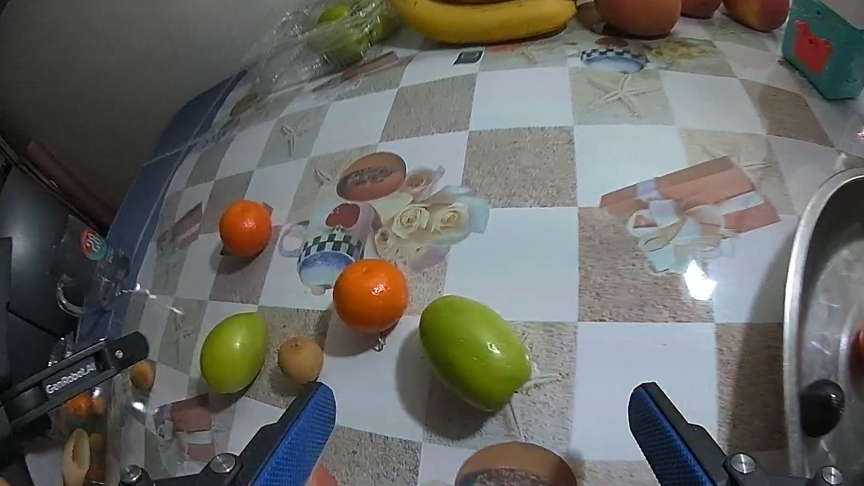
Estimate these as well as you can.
Let's figure out how wide the green oval fruit at (474, 353) is. Roughly is fine.
3 centimetres

The green oval fruit at (474, 353) — real length? Roughly is fine.
5 centimetres

Which is the far one, the green oval fruit at (474, 353) or the checkered tablecloth at (523, 164)?
the checkered tablecloth

